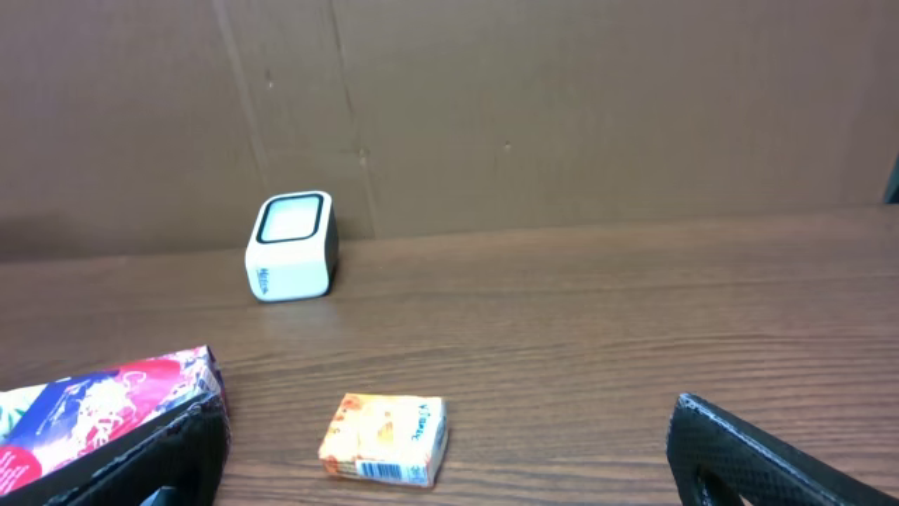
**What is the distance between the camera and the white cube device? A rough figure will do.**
50cm.

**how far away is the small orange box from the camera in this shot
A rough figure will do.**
29cm.

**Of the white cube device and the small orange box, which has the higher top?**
The white cube device.

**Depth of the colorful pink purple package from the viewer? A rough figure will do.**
29cm.

